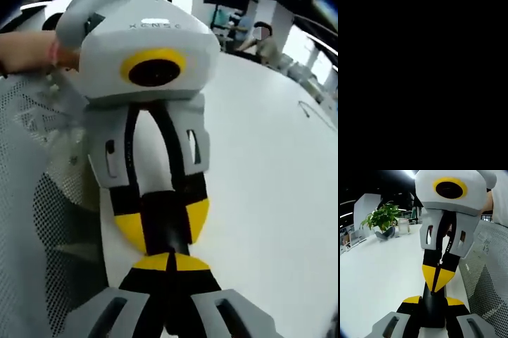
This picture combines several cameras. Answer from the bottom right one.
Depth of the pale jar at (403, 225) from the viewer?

21.8 inches

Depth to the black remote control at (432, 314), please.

2.9 inches

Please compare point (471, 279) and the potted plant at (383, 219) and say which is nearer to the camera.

point (471, 279)

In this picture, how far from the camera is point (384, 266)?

8.5 inches

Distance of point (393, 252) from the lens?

12.1 inches

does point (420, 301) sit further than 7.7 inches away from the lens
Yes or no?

no

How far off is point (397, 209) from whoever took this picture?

21.5 inches

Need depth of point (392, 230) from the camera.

21.4 inches

